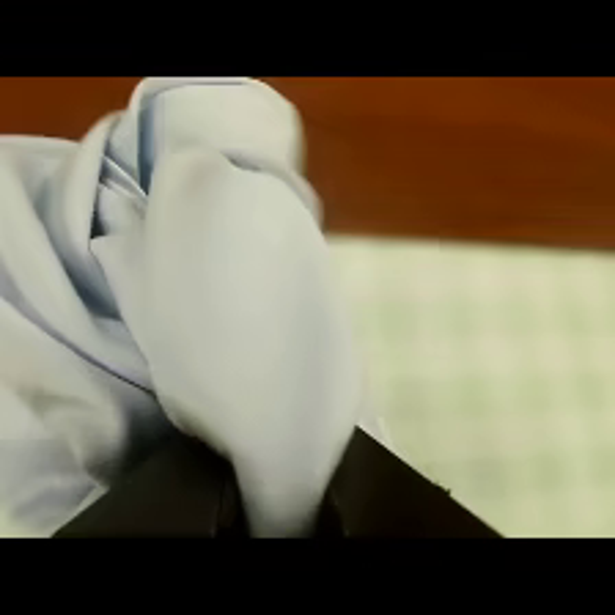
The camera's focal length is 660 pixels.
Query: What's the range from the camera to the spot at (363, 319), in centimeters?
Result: 49.2 cm from the camera.
